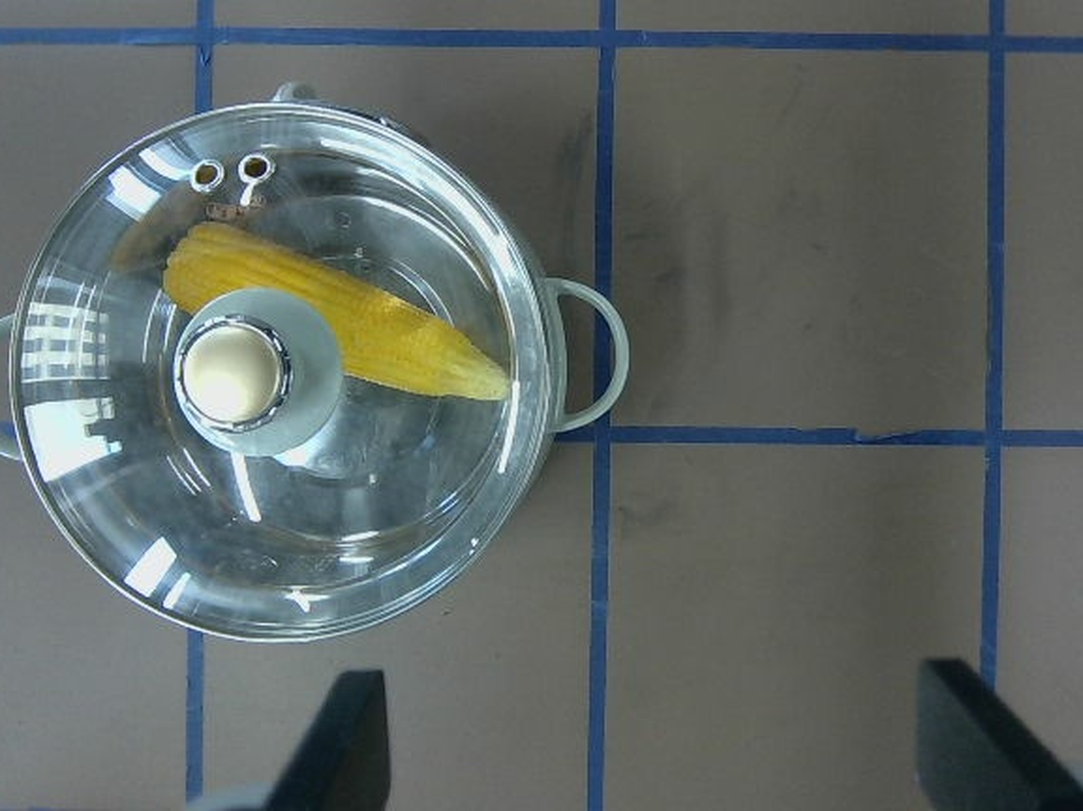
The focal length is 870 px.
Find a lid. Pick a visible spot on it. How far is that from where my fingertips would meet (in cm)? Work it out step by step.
Where the fingertips would meet: at (646, 680), depth: about 16.0 cm
Lid: at (261, 492), depth: about 47.1 cm
Ahead = object depth - fingertip depth = 47.1 - 16.0 = 31.1 cm
Right of the fingertips: about -18.8 cm
Down from the fingertips: about 1.5 cm
Distance = sqrt(ahead^2 + right^2 + down^2) = sqrt(31.1^2 + (-18.8)^2 + 1.5^2) = 36.4 cm
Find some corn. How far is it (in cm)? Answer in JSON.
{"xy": [398, 346], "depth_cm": 43.1}
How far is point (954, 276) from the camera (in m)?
0.522
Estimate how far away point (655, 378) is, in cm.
52.3
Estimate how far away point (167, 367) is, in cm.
45.0
